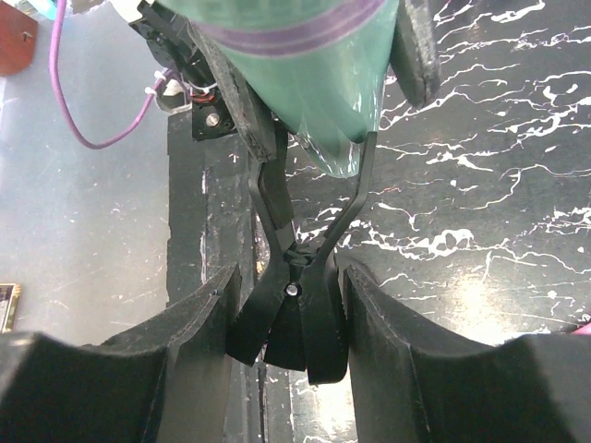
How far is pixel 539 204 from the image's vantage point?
0.34 m

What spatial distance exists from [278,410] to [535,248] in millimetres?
300

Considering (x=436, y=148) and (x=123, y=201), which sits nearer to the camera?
(x=436, y=148)

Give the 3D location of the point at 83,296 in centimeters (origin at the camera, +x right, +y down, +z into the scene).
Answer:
(-29.1, 9.8, 49.2)

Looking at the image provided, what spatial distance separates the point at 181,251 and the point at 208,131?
167mm

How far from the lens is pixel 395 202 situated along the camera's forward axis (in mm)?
390

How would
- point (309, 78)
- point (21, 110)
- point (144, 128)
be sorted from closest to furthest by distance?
point (309, 78)
point (144, 128)
point (21, 110)

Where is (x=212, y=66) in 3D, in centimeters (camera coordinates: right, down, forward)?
(-1.9, -3.6, 8.1)

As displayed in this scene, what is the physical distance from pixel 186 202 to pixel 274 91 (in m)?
0.43

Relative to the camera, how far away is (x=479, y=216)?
359 mm

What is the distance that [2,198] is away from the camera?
23.75 inches

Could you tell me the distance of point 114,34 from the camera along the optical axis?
24.53 inches

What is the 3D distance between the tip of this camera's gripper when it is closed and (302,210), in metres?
0.28

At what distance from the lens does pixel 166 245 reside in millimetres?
470

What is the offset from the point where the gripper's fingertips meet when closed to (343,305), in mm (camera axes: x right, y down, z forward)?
(20, 11, -9)

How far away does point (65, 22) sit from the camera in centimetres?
68.0

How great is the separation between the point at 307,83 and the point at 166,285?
432 millimetres

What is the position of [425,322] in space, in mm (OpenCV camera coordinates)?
(31, 24, 87)

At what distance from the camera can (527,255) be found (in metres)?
0.34

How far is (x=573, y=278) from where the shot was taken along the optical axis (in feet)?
1.05

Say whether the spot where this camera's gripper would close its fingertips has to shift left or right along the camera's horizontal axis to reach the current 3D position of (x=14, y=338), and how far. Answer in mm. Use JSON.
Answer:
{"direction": "left", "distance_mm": 25}

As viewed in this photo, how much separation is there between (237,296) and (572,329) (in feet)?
1.06

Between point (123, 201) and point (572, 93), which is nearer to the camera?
point (572, 93)

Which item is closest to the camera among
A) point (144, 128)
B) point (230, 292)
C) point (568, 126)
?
point (230, 292)

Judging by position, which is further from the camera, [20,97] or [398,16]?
[20,97]

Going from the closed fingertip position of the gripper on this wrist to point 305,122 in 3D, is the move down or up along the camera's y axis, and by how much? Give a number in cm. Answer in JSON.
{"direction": "up", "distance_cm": 4.4}
